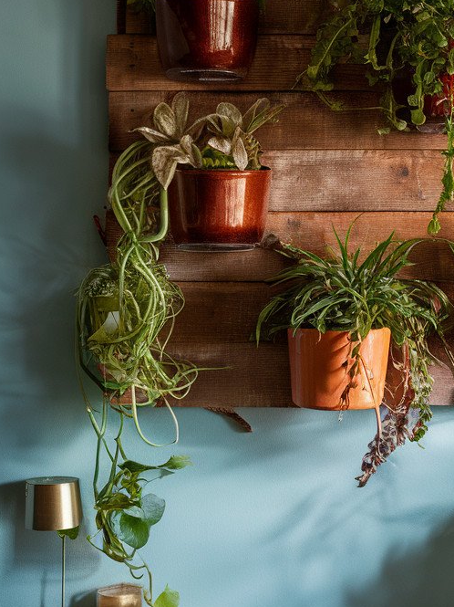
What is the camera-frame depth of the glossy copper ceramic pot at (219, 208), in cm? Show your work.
Edges: (168, 208), (268, 208)
Real size across the view ≈ 18.9 cm
Apparent size = 268 - 168 = 100 px
Focal length ≈ 900 px
Distance from the camera = focal length * real size / apparent size = 900 * 18.9 / 100 = 170.1 cm
